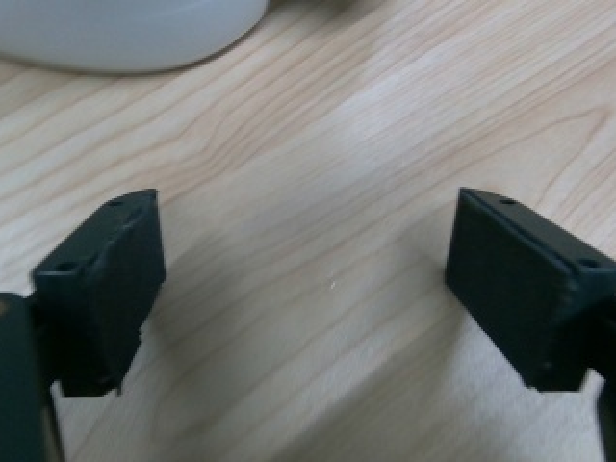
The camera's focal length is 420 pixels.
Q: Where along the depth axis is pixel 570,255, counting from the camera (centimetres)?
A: around 6.8 centimetres
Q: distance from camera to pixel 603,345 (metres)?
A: around 0.067 metres
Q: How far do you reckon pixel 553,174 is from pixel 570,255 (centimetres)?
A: around 6.6 centimetres
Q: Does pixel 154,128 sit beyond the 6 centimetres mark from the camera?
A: yep
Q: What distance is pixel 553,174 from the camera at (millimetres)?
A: around 123 millimetres
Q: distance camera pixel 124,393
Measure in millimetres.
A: around 91 millimetres
